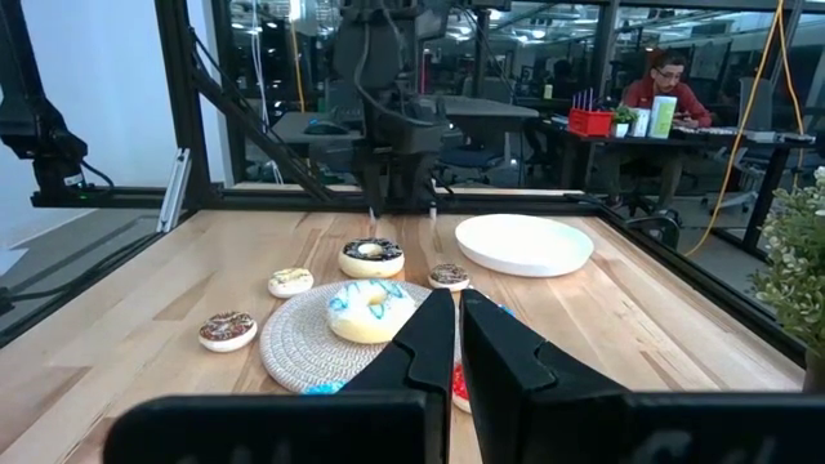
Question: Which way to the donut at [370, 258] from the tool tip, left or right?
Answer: left

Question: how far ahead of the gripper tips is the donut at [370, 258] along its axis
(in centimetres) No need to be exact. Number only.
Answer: 37

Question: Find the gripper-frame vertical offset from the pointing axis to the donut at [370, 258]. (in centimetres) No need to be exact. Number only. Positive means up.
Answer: -15

